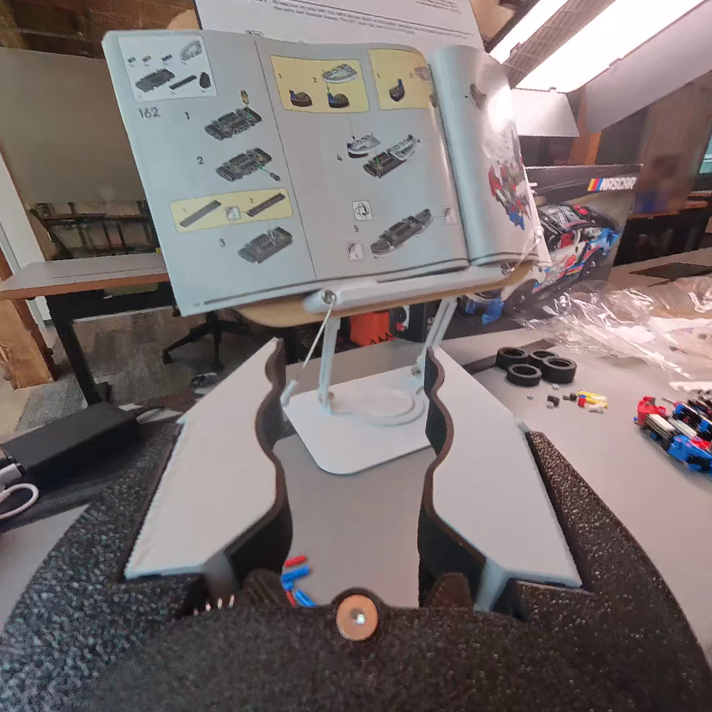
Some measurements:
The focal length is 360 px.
> Does the gap between the lens and the grey table at [628, 489] exceed 20 cm? Reply YES or NO.
YES
> What's the depth of the white book stand at [361, 433] in this frame?
Roughly 39.3 cm from the viewpoint.
> How far away from the viewer does the open instruction booklet at [300, 155] sit?
That's 29.6 cm.
> Which is nearer to us in this shot, the point at [355, 239] or the point at [635, 278]?
Looks like the point at [355, 239].
> How far are the grey table at [628, 489] and the open instruction booklet at [300, 155] from each other?
About 39.2 cm, straight-line.
